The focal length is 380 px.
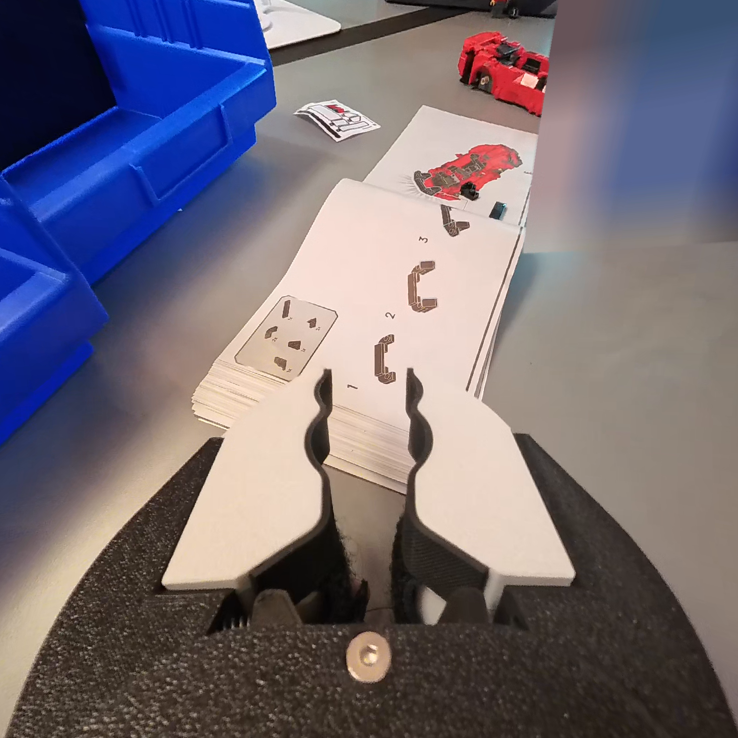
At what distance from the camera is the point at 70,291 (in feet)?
0.482

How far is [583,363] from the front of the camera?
0.690 feet

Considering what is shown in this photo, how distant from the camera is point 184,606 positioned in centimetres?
5.7

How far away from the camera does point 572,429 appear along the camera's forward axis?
184 mm

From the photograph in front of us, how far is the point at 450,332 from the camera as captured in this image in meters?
0.210

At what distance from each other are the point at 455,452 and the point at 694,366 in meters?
0.208

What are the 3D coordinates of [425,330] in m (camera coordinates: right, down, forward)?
(0.032, -0.020, 0.211)

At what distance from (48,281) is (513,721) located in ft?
0.612

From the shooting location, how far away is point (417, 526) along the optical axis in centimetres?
7.0

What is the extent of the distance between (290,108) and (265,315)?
26.6 centimetres

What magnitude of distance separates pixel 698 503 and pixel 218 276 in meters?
0.276

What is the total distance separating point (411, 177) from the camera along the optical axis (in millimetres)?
314

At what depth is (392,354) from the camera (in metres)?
0.202

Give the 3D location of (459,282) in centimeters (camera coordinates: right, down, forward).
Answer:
(5.4, -4.9, 22.5)

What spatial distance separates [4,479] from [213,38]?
29.6 centimetres

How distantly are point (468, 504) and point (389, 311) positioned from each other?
0.512 ft

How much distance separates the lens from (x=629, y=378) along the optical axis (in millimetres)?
205

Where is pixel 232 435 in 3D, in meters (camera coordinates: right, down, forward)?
(-0.034, 0.017, 0.095)
